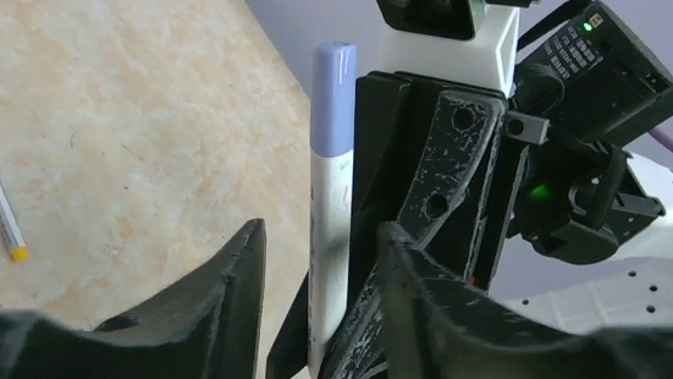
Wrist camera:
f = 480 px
Q: What's the grasp width for the slim white pen at pixel [334, 80]? Tell me briefly.
A: It measures about 0.012 metres.
Q: From where this photo was taken, how far away is the slim white pen at pixel [334, 80]? Tell me briefly.
A: 0.124 metres from the camera.
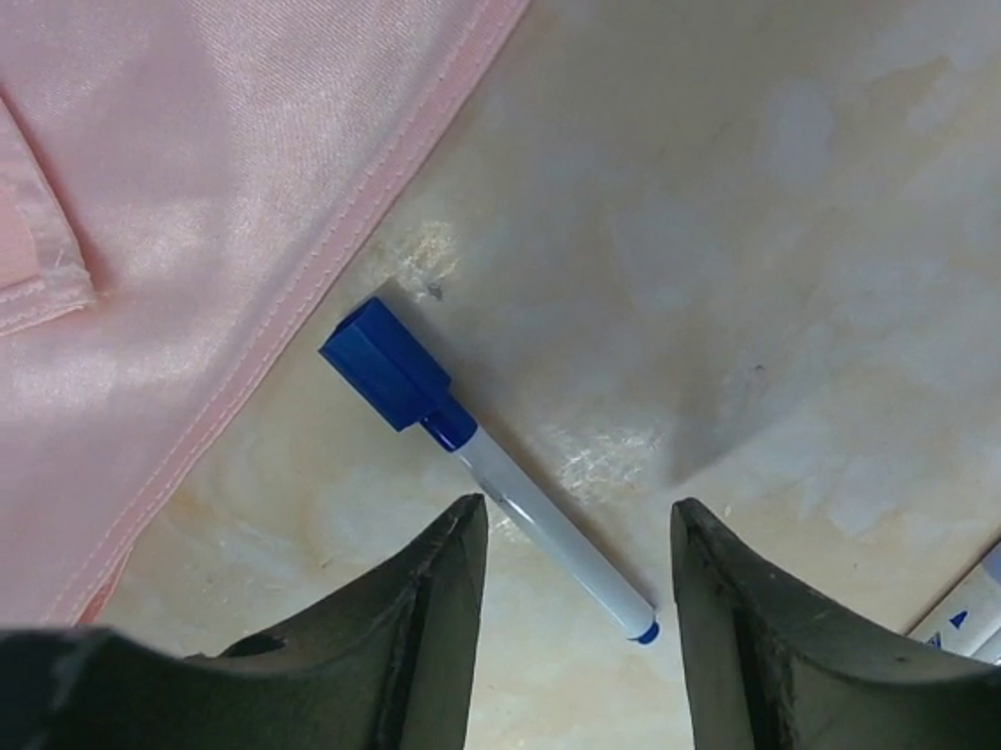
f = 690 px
Q: What's the grasp width for the blue cap at pixel [372, 349]? Tell me briefly.
A: It measures about 0.015 metres.
Q: From where this photo was taken, how far away is the blue cap at pixel [372, 349]? Tell me briefly.
A: 0.132 metres from the camera.
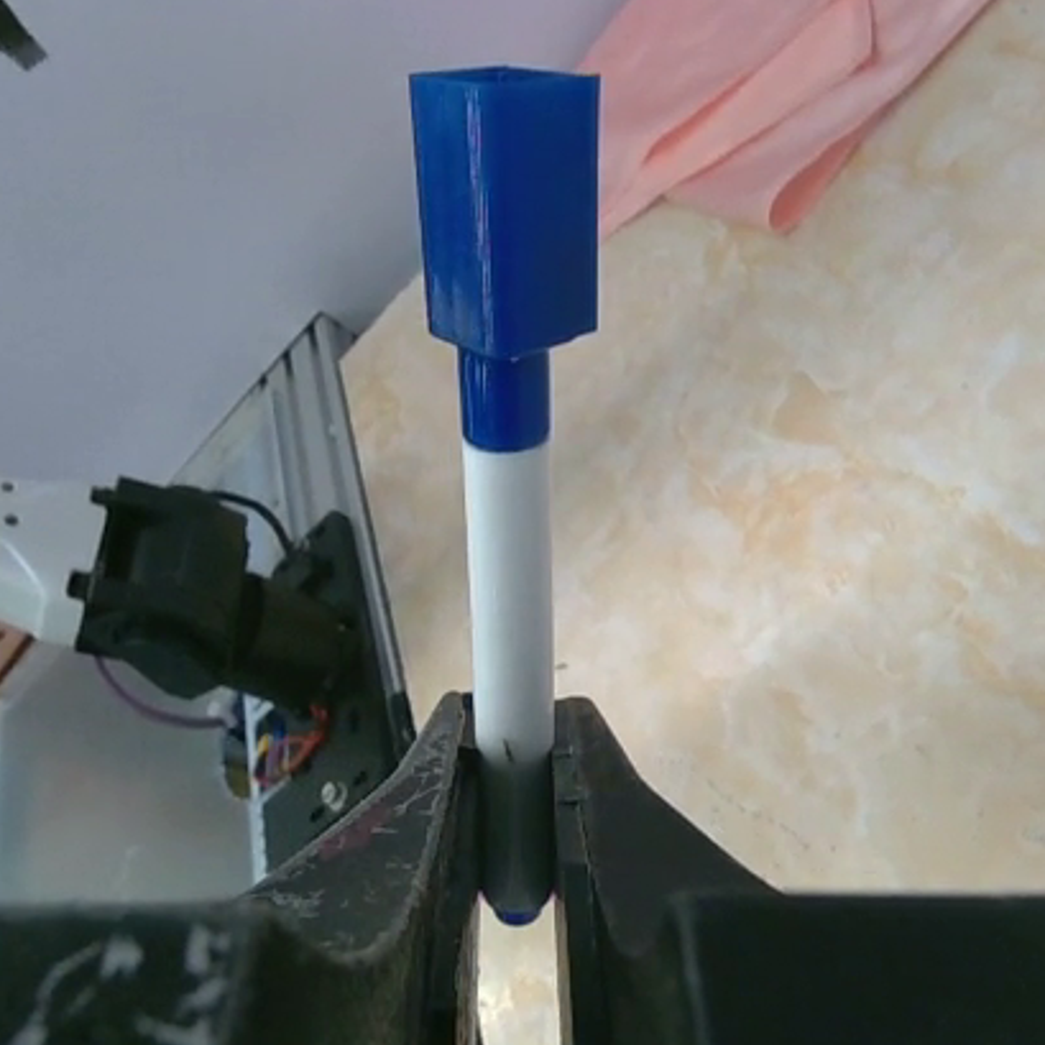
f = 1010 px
Q: From where this photo was taken, how far away is the blue cap at pixel [507, 139]? Tell me briefly.
A: 0.082 metres from the camera.
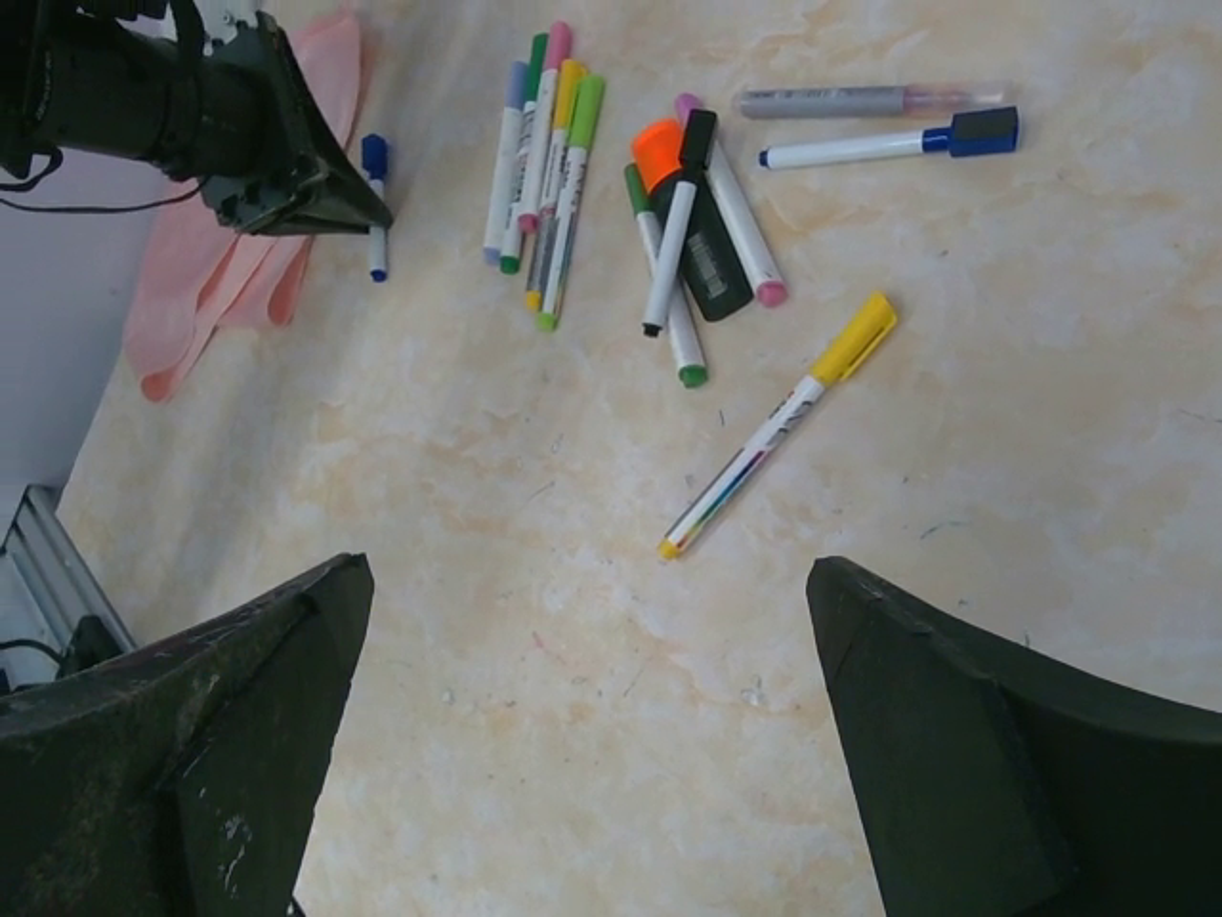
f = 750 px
Q: From where this photo was taken, how far away is the orange cap at pixel [655, 148]? Tell me briefly.
A: 0.359 metres from the camera.
